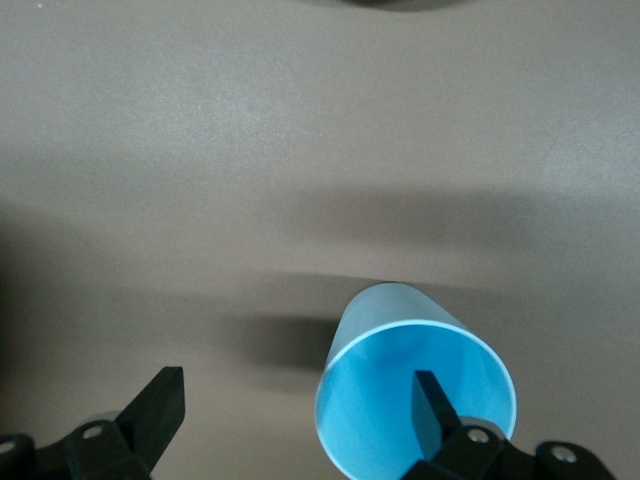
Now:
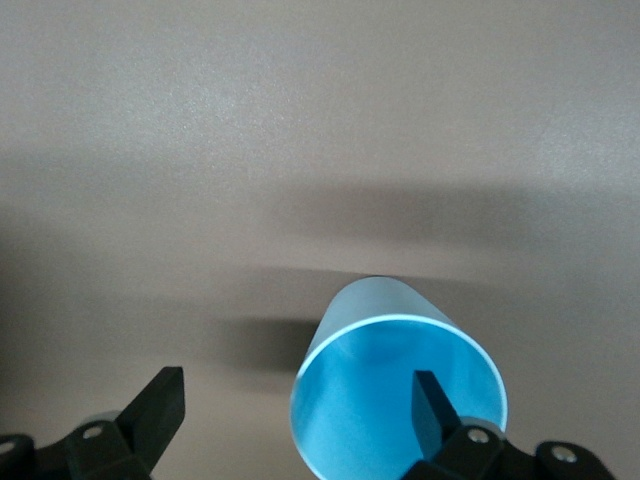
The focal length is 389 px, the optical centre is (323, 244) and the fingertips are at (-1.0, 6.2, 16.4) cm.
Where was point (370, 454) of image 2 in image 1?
[384, 452]
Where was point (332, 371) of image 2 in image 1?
[350, 373]
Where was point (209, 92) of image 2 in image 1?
[236, 106]
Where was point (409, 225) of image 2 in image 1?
[422, 234]
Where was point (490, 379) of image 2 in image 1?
[500, 382]
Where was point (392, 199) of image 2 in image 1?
[407, 209]
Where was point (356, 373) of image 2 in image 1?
[371, 375]
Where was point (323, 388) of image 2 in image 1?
[343, 389]
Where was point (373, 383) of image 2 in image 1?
[387, 383]
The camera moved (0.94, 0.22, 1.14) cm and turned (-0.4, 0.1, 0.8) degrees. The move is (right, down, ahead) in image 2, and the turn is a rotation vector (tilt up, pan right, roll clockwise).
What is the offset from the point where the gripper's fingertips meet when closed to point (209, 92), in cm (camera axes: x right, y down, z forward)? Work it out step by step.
In image 1: (236, 106)
Lens distortion: small
Corrected for the turn = (236, 106) rotated by (0.4, -0.1, -0.8) degrees = (233, 104)
Parallax in x = 233 - 209 = 24 px
Pixels from centre = 233 - 323 = -90 px
Depth = (focal length * move right - pixels from centre * move ahead) / parallax = (389 * 0.94 - (-90) * 1.14) / 24 = (365.66 - (-102.6)) / 24 = 468.26 / 24 = 19.5 cm
Right of the camera = (x - centre x) * depth / focal length = (209 - 323) * 19.5 / 389 = -5.7 cm
Down from the camera = (y - centre y) * depth / focal length = (92 - 244) * 19.5 / 389 = -7.6 cm
Offset = (right, down, depth) - fingertips = (-5.7, -7.6, 19.5) - (-1.0, 6.2, 16.4) = (-4.7, -13.8, 3.1) cm
Would the fingertips close on that exact spot? no
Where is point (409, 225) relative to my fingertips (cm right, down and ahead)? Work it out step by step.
In image 1: (422, 234)
Lens distortion: small
Corrected for the turn = (422, 234) rotated by (0.4, -0.1, -0.8) degrees = (421, 230)
Parallax in x = 421 - 409 = 12 px
Pixels from centre = 421 - 323 = 98 px
Depth = (focal length * move right - pixels from centre * move ahead) / parallax = (389 * 0.94 - 98 * 1.14) / 12 = (365.66 - 111.72) / 12 = 253.94 / 12 = 21.2 cm
Right of the camera = (x - centre x) * depth / focal length = (409 - 323) * 21.2 / 389 = 4.7 cm
Down from the camera = (y - centre y) * depth / focal length = (225 - 244) * 21.2 / 389 = -1.0 cm
Offset = (right, down, depth) - fingertips = (4.7, -1.0, 21.2) - (-1.0, 6.2, 16.4) = (5.7, -7.2, 4.8) cm
Would the fingertips close on that exact spot? no
